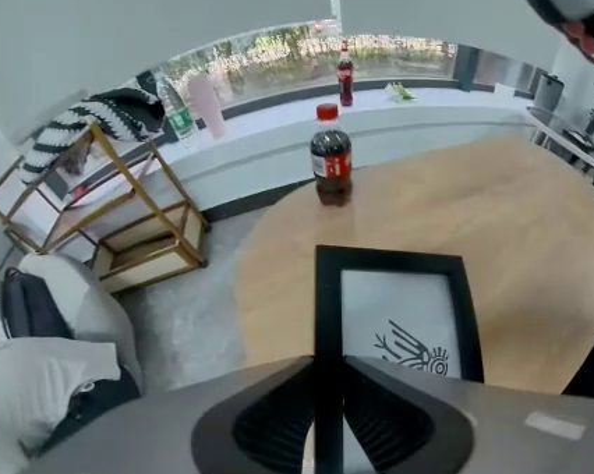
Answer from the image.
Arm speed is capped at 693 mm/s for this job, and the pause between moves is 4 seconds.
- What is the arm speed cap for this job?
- 693 mm/s
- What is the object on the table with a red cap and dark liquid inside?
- It is a bottle of cola.
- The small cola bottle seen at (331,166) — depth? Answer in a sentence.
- It's 11.7 inches away.
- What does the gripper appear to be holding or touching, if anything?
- The black picture frame.
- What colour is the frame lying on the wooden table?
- The frame is black.
